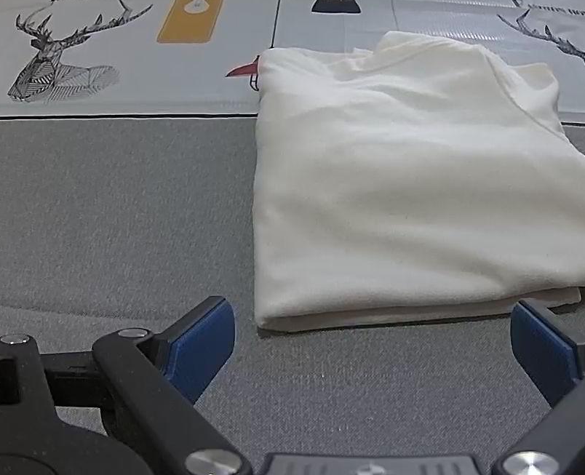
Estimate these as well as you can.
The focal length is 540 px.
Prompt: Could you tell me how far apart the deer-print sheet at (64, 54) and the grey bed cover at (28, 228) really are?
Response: 25.5 centimeters

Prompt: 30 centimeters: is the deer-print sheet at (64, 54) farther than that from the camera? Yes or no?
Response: yes

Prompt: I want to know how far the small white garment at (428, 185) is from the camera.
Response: 34.1 centimeters

